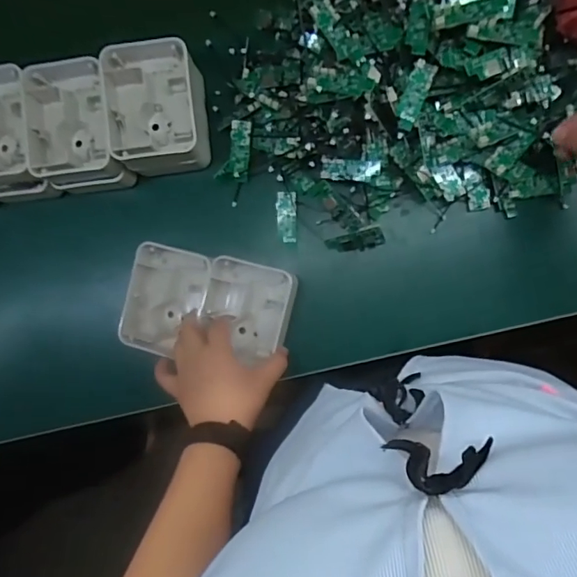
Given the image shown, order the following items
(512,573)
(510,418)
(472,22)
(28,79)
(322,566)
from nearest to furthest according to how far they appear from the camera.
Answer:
1. (512,573)
2. (322,566)
3. (510,418)
4. (472,22)
5. (28,79)

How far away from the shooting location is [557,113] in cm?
54.0

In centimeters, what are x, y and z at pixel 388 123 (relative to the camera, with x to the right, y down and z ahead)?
(10.8, -17.9, 53.7)

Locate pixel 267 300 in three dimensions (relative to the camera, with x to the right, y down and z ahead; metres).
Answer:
(-0.024, 0.014, 0.571)

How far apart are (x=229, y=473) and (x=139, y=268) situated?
0.880ft

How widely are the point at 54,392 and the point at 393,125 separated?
27.69 inches

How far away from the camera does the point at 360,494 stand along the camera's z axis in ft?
0.739

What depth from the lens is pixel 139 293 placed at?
1.967 ft

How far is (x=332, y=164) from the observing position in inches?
22.14

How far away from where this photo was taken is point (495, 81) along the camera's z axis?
0.504 m

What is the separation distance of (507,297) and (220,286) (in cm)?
40.2

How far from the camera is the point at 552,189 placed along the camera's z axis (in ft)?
1.792

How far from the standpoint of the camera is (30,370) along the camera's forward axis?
2.653 ft

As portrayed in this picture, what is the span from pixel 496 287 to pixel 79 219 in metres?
0.622

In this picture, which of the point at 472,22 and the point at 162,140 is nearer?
the point at 472,22

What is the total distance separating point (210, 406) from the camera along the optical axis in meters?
0.490

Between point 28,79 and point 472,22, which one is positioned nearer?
point 472,22

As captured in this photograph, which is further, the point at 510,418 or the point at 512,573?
the point at 510,418

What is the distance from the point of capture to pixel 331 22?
1.674 feet

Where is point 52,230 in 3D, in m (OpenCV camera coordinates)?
(-0.356, -0.088, 0.748)

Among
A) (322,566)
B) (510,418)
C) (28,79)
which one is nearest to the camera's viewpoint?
(322,566)

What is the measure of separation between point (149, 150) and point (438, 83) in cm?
32.0

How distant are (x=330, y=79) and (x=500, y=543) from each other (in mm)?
467
